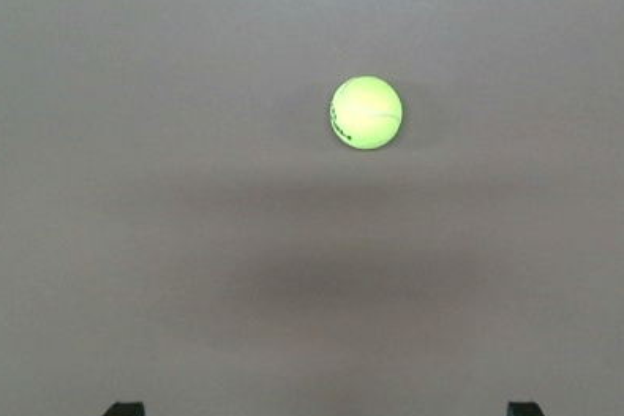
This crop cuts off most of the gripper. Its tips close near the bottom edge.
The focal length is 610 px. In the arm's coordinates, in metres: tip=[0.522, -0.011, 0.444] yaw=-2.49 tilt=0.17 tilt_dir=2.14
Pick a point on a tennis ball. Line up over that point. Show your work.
Tennis ball: pixel (367, 111)
Going straight down, the gripper lands at: (361, 137)
Offset right in the picture ≈ 0.006 m
Offset up in the picture ≈ 0.024 m
Picture right, in the arm's axes = (cos(yaw), sin(yaw)) = (cos(-2.49), sin(-2.49)) = (-0.795, -0.606)
Picture up, in the arm's axes = (-sin(yaw), cos(yaw)) = (0.606, -0.795)
Move = offset right × picture right + offset up × picture up = 0.006 × (-0.795, -0.606) + 0.024 × (0.606, -0.795) = (0.010, -0.023) m
Target = tip + move = (0.522, -0.011) + (0.010, -0.023) = (0.532, -0.034) m
Length of the move = √(0.010² + (-0.023)²) = 0.025 m
Lined up before moving (within 0.02 m)? 0.025 ≥ 0.02, so no
